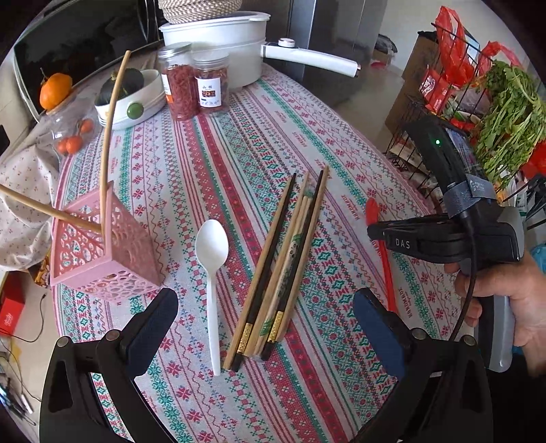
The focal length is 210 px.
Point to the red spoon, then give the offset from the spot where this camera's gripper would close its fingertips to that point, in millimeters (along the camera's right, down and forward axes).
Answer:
[372, 211], offset (141, -59, 123)

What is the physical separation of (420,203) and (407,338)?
29.6 cm

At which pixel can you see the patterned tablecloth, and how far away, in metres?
(239,153), 0.299 metres

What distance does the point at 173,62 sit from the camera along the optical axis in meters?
0.228

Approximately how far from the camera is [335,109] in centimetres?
91.9

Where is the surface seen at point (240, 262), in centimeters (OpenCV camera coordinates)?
(-2.8, 3.5, 22.3)

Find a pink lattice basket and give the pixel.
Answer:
(102, 249)

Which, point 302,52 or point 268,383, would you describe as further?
point 302,52

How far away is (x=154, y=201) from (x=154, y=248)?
7.0cm

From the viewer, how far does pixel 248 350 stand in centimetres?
17.5

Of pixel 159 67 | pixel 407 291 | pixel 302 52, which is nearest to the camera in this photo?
pixel 407 291

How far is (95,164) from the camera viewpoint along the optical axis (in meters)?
0.277

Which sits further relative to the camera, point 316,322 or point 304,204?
point 304,204

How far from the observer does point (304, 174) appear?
11.00 inches

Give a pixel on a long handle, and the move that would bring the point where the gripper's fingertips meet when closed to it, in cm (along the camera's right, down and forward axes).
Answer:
(307, 58), offset (8.5, -39.3, 19.2)

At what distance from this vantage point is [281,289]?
204mm

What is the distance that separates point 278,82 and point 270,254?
17.18 inches

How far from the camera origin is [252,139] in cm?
31.6

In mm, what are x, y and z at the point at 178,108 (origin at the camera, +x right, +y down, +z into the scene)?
(-160, -220, 309)

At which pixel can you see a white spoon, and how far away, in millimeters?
(212,245), 217 millimeters

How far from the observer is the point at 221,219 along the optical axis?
0.245m

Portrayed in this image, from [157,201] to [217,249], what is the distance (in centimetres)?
11.7
